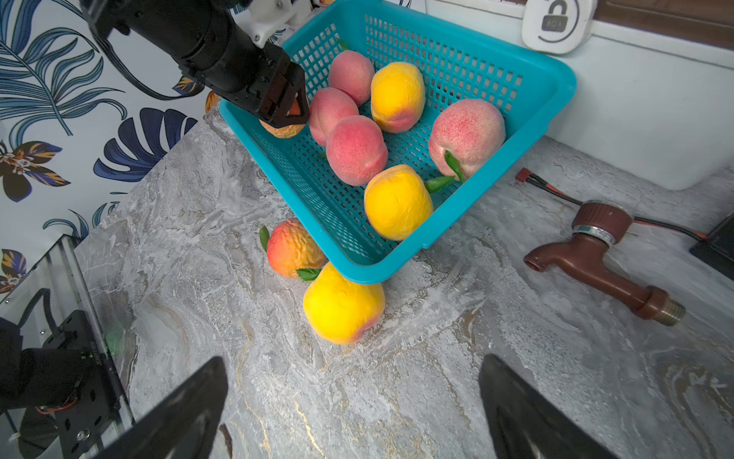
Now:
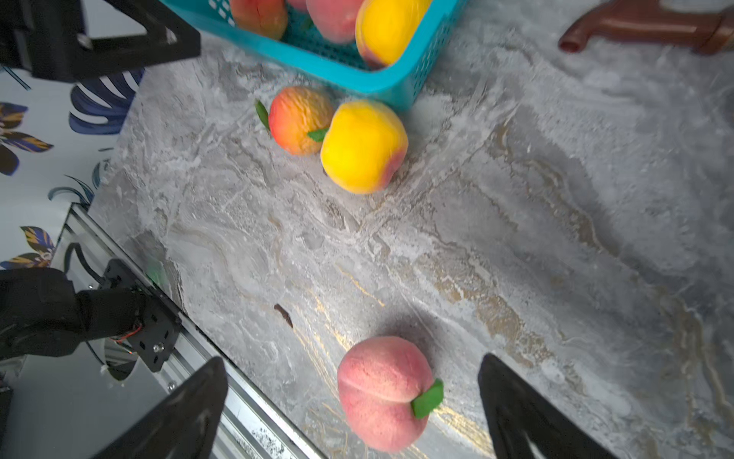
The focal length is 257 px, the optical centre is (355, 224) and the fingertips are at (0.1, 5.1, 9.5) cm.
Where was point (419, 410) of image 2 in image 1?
out of view
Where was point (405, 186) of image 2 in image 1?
[376, 339]
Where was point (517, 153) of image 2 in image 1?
[480, 345]
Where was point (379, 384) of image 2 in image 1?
out of view
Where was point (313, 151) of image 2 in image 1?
[300, 280]
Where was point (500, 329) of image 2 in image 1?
out of view
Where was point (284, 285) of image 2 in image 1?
[236, 404]
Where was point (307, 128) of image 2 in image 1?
[299, 263]
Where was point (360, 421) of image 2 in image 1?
out of view
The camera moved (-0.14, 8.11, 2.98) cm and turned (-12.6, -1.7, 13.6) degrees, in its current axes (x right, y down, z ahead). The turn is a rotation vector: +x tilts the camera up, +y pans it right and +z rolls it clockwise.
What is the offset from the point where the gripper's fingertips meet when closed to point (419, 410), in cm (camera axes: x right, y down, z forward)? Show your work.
Match in image 1: out of view, so can't triangulate
Depth by eye ≈ 17.4 cm
Right of the camera ≈ 4.4 cm
Down from the camera ≈ 11.7 cm
From the fingertips = (right, down, depth) − fingertips = (4.4, 11.7, 17.4) − (0.1, 5.1, 9.5) = (4.3, 6.6, 7.9) cm
Between the fingers? no
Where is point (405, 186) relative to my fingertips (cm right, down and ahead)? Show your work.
Match in image 1: (376, 339)
Lens distortion: small, but non-square pixels can throw off triangulation
Depth by eye ≈ 26.5 cm
Right of the camera ≈ 5.1 cm
Down from the camera ≈ -3.7 cm
From the fingertips = (right, down, depth) − fingertips = (5.1, -3.7, 26.5) − (0.1, 5.1, 9.5) = (5.0, -8.8, 17.0) cm
Between the fingers? no
